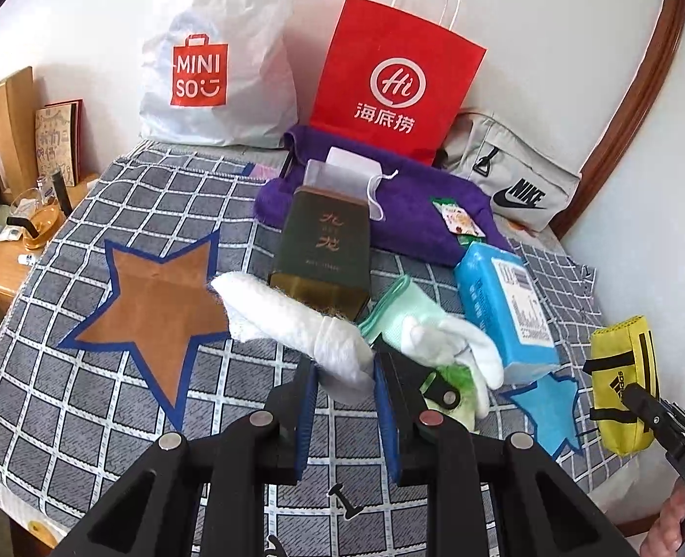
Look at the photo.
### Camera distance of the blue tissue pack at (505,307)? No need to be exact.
approximately 0.28 metres

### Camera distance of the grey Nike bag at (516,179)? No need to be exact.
approximately 0.49 metres

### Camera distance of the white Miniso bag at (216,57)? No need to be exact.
approximately 0.27 metres

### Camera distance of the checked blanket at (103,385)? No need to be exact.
approximately 0.17 metres

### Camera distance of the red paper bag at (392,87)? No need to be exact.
approximately 0.39 metres

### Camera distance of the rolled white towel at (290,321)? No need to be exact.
approximately 0.12 metres

